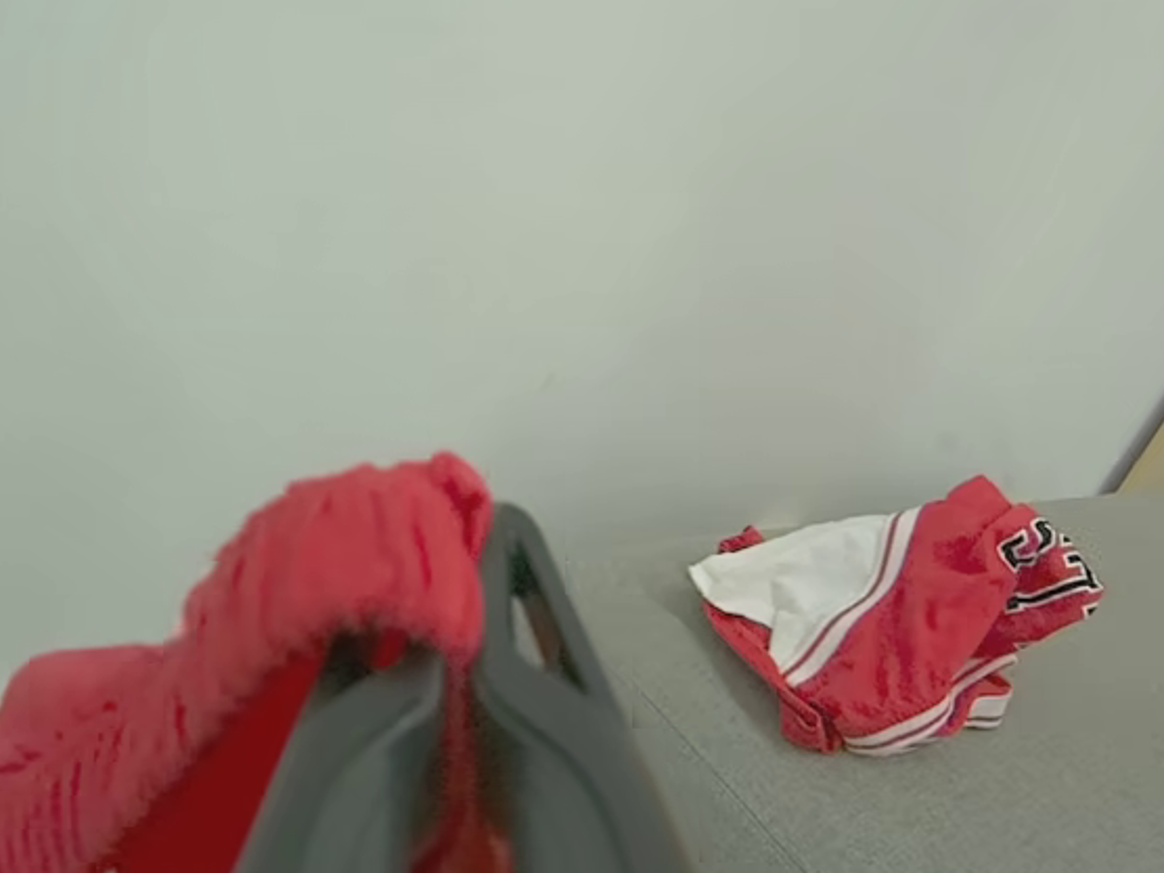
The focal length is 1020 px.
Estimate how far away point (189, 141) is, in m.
0.636
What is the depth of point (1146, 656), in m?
0.711
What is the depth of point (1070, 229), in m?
1.212
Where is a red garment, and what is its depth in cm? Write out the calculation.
Pixel: (882, 612)
Opposite edges: (742, 658), (1095, 579)
Size in the image = sqrt((1095 - 742)^2 + (658 - 579)^2) = 362 px
Real size: about 19.6 cm
Depth = focal length * real size / size in the image = 1020 * 19.6 / 362 = 55.2 cm
